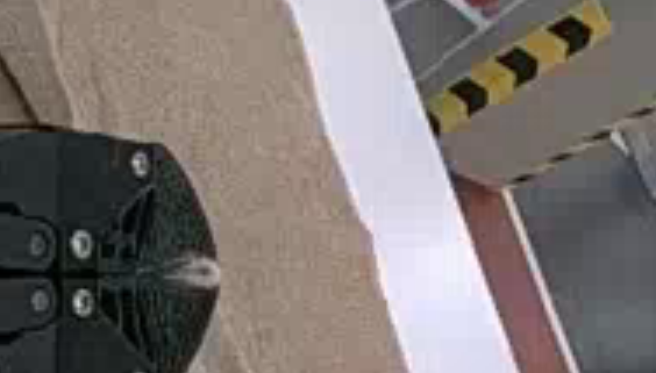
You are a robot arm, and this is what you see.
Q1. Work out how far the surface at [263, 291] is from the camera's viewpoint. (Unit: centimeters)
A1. 37.7 cm, roughly.

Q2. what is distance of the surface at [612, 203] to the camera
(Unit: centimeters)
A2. It's 501.0 cm away.

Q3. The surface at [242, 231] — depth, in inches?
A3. 15.3 in, roughly.

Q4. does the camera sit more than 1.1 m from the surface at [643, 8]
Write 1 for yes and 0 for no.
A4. 1

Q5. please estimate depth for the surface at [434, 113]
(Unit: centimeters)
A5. Depth: 251.7 cm.

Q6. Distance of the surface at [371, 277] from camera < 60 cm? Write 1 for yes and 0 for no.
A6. 1

